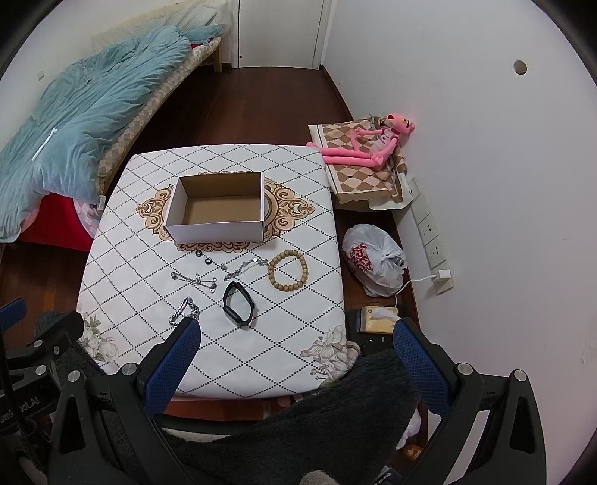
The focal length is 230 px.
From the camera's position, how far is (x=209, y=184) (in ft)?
1.431

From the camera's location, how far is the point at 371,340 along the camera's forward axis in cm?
76.1

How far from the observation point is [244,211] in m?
0.462

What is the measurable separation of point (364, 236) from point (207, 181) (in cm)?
62.1

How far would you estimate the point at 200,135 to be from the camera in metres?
1.202

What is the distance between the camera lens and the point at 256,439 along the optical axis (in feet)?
0.847

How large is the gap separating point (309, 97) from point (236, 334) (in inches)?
72.01

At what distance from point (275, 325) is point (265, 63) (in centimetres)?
258.4

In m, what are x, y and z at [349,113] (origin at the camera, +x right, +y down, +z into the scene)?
(0.371, -0.982, 1.366)

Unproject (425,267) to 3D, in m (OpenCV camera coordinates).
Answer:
(0.466, 0.051, 0.738)

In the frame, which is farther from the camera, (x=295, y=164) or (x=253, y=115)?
(x=253, y=115)

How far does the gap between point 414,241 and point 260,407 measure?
0.827 m

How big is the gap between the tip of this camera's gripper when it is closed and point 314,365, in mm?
266

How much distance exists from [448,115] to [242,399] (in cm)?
91.4

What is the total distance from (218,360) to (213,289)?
12.6cm

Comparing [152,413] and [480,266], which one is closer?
[152,413]

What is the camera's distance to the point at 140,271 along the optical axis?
0.381 m

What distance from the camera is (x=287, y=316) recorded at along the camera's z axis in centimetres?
38.1

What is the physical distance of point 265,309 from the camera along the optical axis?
383mm

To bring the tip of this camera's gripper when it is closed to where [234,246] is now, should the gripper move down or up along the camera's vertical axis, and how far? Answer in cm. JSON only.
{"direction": "up", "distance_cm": 5.1}

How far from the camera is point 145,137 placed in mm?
1166

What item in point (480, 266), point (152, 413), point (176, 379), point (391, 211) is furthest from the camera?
point (391, 211)

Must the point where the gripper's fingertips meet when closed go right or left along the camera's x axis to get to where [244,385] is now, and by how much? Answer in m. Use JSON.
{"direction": "left", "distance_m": 0.085}

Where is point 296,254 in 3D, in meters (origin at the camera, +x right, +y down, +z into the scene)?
(-0.001, 0.002, 0.430)

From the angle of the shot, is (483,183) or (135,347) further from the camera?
(483,183)

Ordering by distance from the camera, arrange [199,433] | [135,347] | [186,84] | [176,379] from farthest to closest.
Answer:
[186,84], [135,347], [199,433], [176,379]

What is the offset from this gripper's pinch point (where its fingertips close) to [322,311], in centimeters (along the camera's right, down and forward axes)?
(4.3, 6.4, 26.1)
